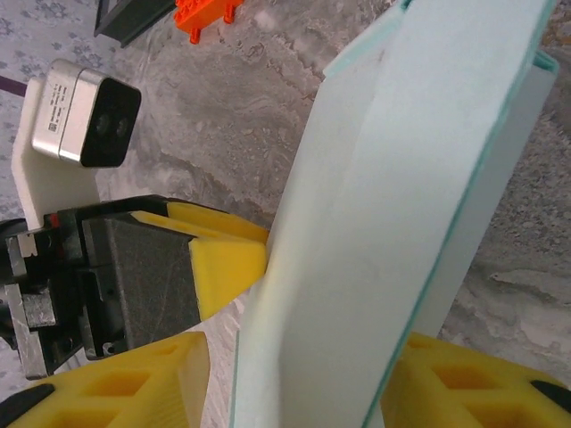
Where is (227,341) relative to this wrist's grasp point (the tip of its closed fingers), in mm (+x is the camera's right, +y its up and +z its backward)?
(-46, -61, -172)

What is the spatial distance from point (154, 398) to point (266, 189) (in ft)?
0.647

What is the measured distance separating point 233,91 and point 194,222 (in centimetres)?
15.3

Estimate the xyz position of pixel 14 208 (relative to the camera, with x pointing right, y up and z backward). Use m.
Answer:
(-0.451, 0.010, -0.571)

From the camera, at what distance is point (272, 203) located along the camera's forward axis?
0.804ft

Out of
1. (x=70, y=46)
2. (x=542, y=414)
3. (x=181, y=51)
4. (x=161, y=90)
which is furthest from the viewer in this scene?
(x=70, y=46)

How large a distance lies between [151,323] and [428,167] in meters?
0.129

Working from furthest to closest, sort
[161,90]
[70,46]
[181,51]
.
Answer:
1. [70,46]
2. [161,90]
3. [181,51]

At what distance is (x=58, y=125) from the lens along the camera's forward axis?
5.86 inches

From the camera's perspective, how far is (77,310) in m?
0.145

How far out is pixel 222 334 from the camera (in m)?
0.271

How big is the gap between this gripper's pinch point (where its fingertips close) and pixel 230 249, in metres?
0.065

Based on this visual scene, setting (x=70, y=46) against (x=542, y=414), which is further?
(x=70, y=46)

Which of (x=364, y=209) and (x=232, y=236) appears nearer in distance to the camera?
(x=364, y=209)

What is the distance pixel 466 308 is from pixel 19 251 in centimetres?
18.2

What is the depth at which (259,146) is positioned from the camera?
263mm

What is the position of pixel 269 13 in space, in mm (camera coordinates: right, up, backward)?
(-13, 158, -273)

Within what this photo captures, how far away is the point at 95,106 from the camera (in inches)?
5.91

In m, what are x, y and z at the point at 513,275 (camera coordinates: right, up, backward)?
(0.088, -0.024, -0.134)

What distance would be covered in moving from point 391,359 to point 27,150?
0.168m

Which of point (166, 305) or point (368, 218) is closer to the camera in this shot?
point (368, 218)

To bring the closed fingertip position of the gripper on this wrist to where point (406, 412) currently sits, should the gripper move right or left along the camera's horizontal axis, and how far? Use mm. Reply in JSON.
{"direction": "right", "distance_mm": 23}

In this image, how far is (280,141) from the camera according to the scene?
9.67 inches

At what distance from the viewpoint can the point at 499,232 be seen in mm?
139

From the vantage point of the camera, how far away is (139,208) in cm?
19.1

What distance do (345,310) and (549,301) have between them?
10.2cm

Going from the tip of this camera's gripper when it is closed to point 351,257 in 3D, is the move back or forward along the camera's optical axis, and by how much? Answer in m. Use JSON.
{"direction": "back", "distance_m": 0.028}
